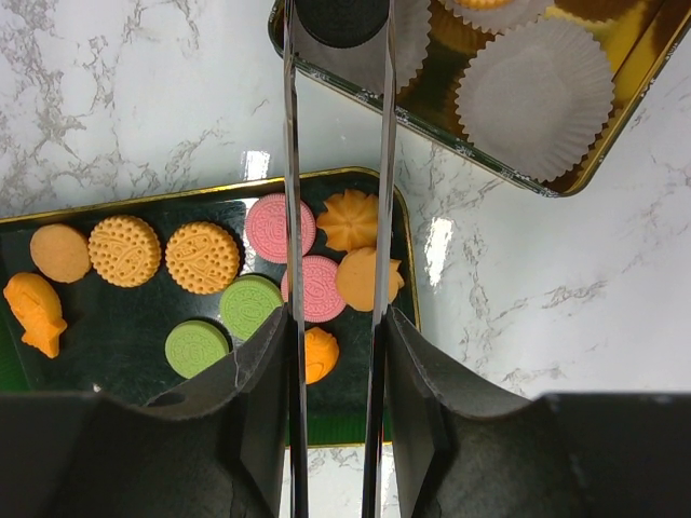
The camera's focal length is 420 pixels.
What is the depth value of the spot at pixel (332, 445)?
284 millimeters
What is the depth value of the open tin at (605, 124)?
210 millimeters
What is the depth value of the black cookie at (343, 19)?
192 millimeters
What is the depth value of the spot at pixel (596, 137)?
211 millimeters
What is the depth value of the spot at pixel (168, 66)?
258 millimeters
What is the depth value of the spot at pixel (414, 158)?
255 millimeters
